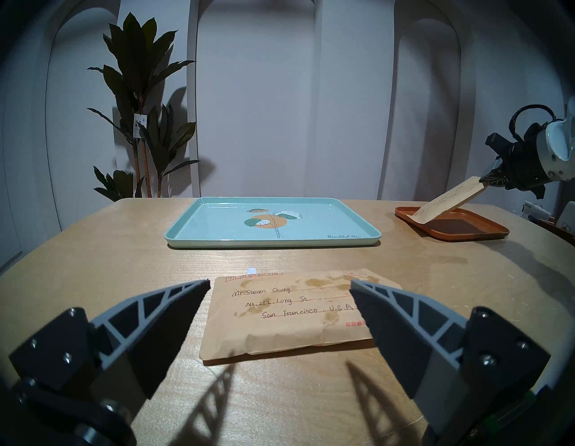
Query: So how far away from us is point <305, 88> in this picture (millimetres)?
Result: 1434mm
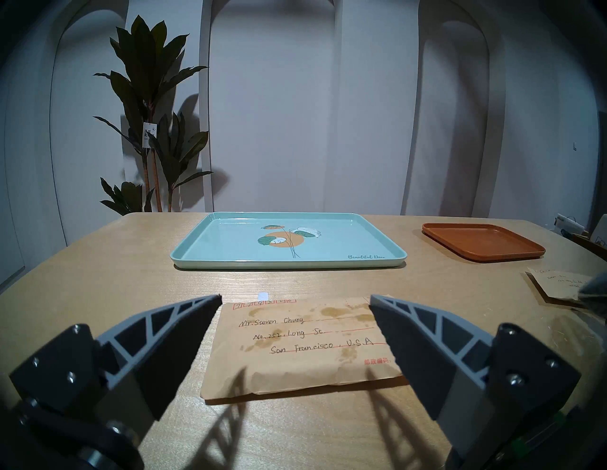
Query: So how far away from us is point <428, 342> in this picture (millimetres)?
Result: 71mm
